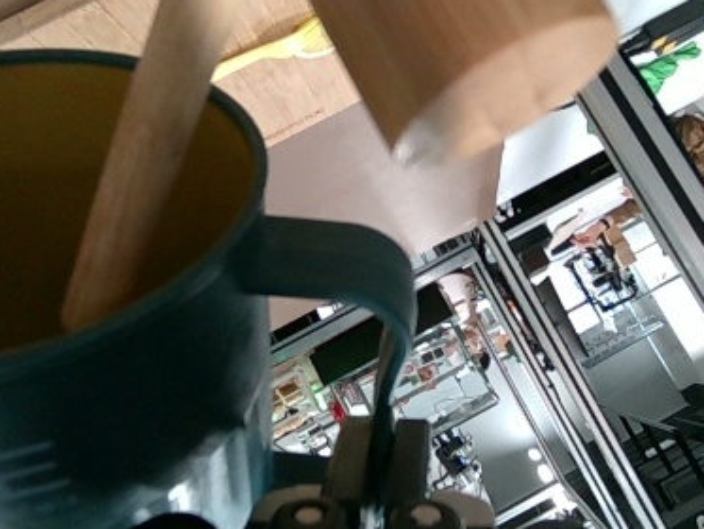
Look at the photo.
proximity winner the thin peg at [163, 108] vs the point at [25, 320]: The thin peg at [163, 108].
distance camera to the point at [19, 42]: 0.447 metres.
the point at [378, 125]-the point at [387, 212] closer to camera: The point at [378, 125].
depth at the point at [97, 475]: 0.109 metres.
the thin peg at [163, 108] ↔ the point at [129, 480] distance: 0.054 metres.
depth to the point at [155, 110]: 0.101 metres.
